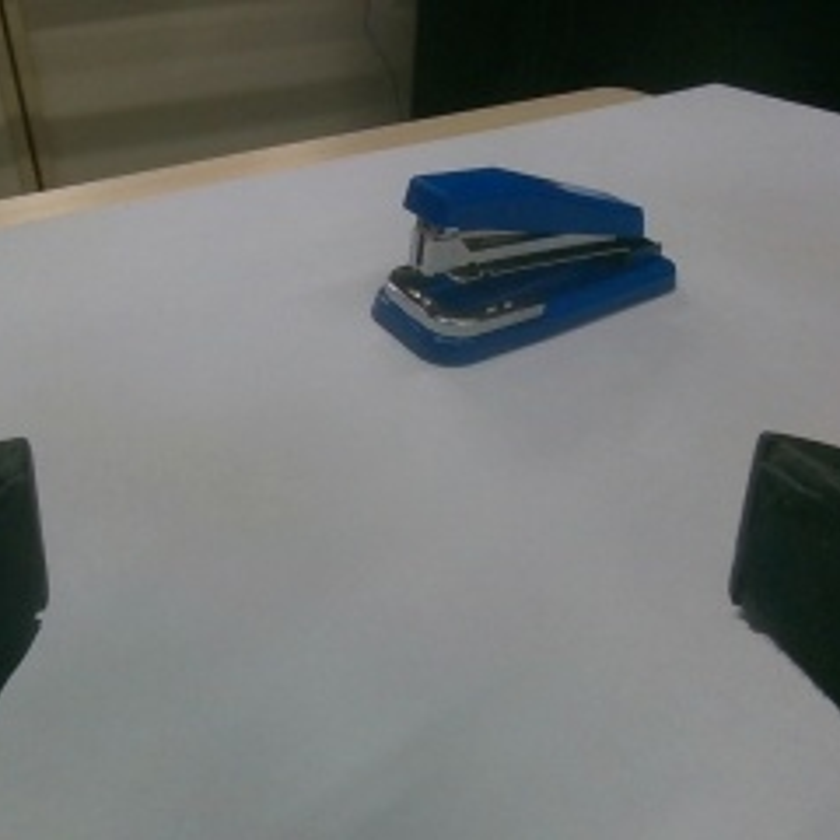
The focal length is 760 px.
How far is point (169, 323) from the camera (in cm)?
31.2
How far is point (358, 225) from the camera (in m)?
0.390
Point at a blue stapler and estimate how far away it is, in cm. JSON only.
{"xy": [537, 257], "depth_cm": 30.4}
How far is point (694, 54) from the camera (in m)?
0.983
